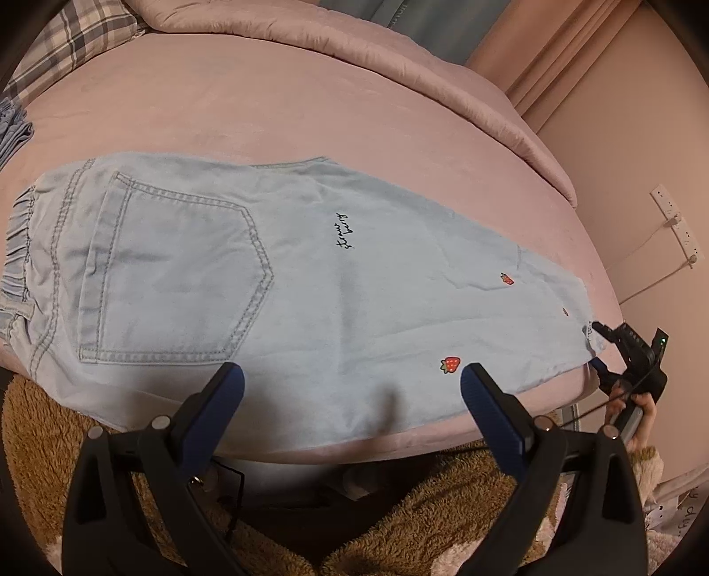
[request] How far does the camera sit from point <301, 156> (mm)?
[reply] 227mm
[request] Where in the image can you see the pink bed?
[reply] <266, 114>
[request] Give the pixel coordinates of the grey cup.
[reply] This image doesn't seem to have a grey cup in it.
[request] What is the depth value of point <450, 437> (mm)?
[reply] 158mm
